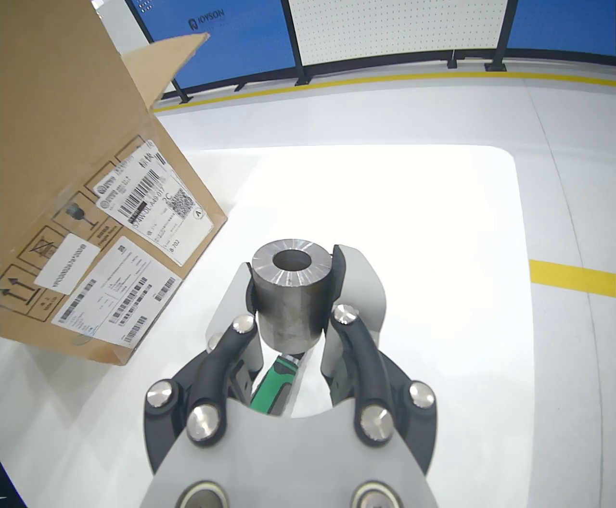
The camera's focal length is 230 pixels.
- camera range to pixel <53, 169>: 6.6 inches.
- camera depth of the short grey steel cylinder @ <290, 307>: 4.1 inches.
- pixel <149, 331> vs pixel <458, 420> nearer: Pixel <458, 420>.
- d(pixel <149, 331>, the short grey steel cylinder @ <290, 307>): 10.6 inches.
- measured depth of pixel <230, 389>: 2.8 inches.
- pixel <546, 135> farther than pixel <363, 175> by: 29.8 inches.
